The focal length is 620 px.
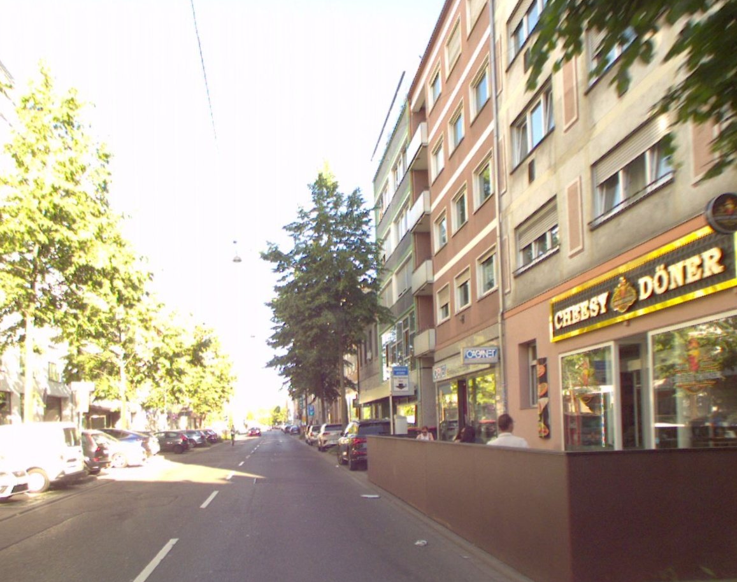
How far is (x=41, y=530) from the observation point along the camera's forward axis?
8.54 metres

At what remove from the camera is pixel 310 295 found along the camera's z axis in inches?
1188

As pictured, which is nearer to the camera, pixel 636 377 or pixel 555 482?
pixel 555 482

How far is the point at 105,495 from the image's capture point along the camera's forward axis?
1314 centimetres

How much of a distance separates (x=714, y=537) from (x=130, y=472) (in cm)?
1913

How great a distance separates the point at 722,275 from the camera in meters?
10.4

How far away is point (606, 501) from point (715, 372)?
19.5 feet

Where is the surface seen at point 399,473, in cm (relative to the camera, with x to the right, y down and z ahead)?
(59, 358, 1211)

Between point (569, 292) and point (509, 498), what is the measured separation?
9030 millimetres

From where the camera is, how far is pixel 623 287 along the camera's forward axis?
12.9 metres

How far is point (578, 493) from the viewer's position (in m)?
5.36

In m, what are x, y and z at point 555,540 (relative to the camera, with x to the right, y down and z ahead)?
(1.62, 2.18, 5.45)

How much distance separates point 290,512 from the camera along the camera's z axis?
9.80 metres

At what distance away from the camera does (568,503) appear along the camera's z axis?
5.33m

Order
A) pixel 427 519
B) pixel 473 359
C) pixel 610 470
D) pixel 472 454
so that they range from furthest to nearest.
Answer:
pixel 473 359
pixel 427 519
pixel 472 454
pixel 610 470

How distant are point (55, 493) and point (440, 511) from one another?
10066 millimetres

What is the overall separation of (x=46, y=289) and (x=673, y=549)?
19.4 metres

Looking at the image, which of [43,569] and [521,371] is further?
[521,371]

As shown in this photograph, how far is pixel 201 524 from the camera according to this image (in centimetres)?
845

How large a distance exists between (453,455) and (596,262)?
711 centimetres

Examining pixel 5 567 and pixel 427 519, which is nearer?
pixel 5 567

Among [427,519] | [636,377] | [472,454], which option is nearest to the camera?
[472,454]

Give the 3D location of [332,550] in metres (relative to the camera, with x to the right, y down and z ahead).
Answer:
(-0.43, 3.02, 6.96)
